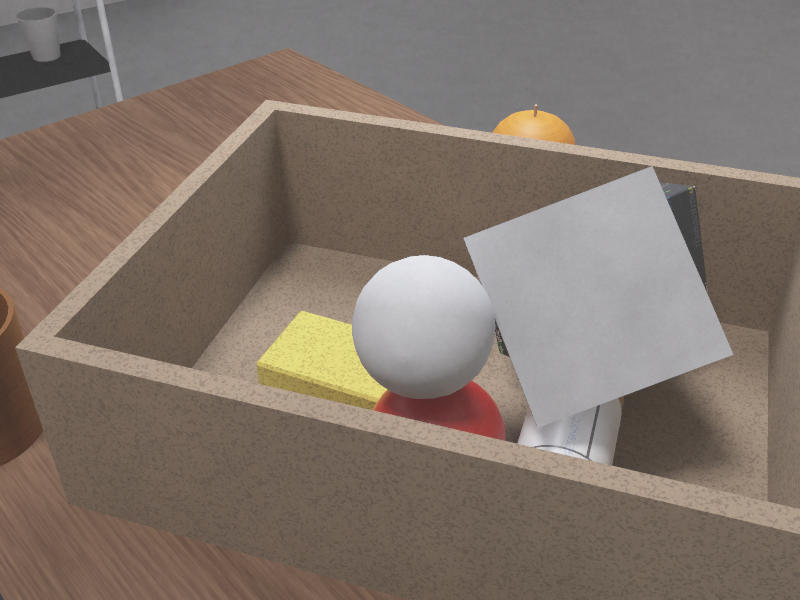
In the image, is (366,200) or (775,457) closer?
(775,457)

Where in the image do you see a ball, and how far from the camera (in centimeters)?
[423,327], 43.5 centimeters

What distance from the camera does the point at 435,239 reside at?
2.270 ft

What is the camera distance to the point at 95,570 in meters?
0.49

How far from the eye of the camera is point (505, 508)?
16.19 inches

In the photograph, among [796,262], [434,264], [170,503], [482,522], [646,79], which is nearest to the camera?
[482,522]

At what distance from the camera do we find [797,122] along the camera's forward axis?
2259mm

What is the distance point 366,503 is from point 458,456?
0.215ft

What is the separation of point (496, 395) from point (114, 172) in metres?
0.44

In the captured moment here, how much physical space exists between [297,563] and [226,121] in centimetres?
54.8

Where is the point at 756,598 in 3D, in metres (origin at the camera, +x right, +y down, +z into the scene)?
(0.155, 0.130, 0.394)

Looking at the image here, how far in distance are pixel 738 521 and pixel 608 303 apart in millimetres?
139

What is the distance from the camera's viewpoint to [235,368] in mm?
618

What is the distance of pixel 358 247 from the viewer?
720mm

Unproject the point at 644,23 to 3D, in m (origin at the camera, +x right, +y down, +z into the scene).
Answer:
(0.751, -0.849, 2.788)

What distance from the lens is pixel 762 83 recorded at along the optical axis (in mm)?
2441

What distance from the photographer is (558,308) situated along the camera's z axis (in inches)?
18.71

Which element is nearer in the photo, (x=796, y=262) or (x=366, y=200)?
(x=796, y=262)
